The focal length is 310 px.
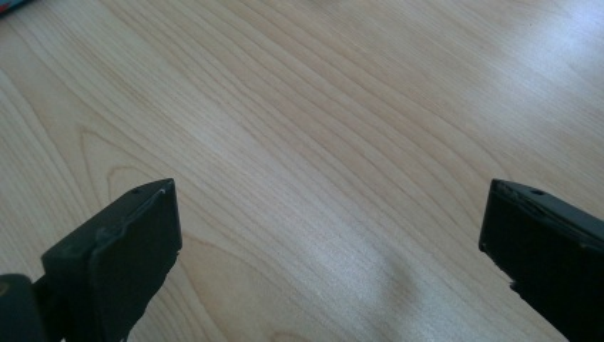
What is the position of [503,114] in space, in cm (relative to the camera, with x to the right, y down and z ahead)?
(11.1, -3.1, 16.8)

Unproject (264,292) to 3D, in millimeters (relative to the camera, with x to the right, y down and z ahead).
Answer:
(-14, 47, 119)

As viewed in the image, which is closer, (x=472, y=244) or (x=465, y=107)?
(x=472, y=244)

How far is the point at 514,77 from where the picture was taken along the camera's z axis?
183 mm

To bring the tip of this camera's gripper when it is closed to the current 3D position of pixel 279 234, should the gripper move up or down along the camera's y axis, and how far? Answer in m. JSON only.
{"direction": "down", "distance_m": 0.020}

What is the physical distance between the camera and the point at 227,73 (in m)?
0.171

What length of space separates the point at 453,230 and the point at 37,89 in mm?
215

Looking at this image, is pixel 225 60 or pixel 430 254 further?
pixel 225 60

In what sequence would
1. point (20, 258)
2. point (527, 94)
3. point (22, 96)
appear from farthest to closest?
point (527, 94), point (22, 96), point (20, 258)

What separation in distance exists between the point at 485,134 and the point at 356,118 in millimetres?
68

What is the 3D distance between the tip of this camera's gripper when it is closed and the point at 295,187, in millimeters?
31

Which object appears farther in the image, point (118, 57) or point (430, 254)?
point (118, 57)

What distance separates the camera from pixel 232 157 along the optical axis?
14.6 cm

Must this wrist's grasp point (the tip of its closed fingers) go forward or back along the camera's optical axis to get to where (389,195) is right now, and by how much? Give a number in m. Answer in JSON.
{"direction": "forward", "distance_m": 0.029}

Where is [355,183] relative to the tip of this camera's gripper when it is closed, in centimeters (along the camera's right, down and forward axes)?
(1.6, -0.1, 3.1)

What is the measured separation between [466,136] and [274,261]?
0.117 meters

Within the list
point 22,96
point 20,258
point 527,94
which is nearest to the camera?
point 20,258

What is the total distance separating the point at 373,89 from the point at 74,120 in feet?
0.507

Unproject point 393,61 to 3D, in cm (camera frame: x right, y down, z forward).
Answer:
(5.5, -6.4, 18.3)

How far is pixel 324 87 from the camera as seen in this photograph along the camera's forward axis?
17.0cm

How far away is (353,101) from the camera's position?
16.7 centimetres

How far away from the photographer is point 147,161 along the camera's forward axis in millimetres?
143

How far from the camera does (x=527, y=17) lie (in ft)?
0.695

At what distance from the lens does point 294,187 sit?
0.462 ft

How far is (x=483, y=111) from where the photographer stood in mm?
169

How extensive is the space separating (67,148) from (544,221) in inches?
7.12

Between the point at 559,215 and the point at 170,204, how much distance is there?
0.299ft
